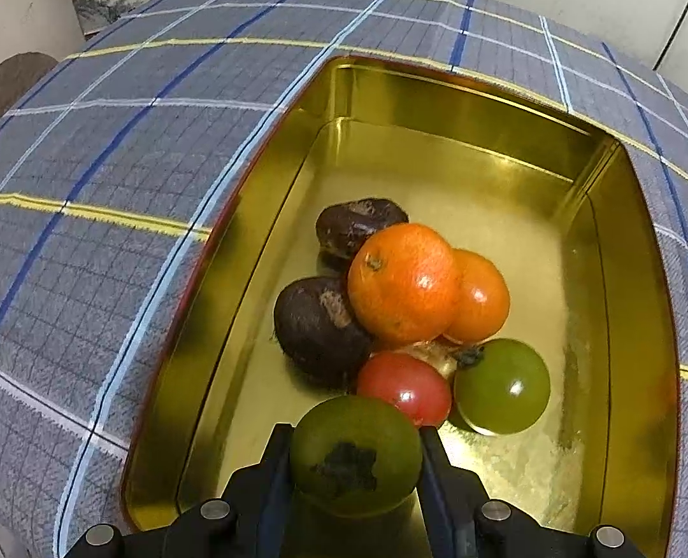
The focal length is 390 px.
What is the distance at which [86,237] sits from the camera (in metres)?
0.19

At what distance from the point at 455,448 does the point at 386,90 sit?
18.9cm

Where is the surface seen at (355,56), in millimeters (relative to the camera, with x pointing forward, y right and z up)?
(192, 5, 124)

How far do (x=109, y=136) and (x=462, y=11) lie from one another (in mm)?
408

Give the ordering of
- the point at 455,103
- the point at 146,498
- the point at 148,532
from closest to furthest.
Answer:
the point at 148,532 < the point at 146,498 < the point at 455,103

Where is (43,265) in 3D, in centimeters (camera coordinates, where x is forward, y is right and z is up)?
(17.8, -17.4, 1.5)

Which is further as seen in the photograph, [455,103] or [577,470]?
[455,103]

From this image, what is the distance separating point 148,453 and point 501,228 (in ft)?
0.62

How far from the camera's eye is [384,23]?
0.33m

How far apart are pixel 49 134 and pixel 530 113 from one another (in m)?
0.36

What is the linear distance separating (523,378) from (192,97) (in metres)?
0.28

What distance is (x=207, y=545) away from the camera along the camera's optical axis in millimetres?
59

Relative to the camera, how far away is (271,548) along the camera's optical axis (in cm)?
7.0

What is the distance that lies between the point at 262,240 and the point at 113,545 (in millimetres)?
142

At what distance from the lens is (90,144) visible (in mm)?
233

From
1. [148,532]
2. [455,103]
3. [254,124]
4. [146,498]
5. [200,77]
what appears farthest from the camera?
[200,77]

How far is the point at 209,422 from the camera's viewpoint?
13.9 cm

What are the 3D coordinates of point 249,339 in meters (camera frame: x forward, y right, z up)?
(0.158, -0.039, -0.025)

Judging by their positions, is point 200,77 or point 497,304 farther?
point 200,77

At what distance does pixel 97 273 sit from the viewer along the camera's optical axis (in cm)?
17.5

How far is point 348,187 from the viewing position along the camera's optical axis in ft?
0.67

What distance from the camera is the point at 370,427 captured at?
0.314 ft

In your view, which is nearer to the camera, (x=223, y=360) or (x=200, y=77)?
(x=223, y=360)
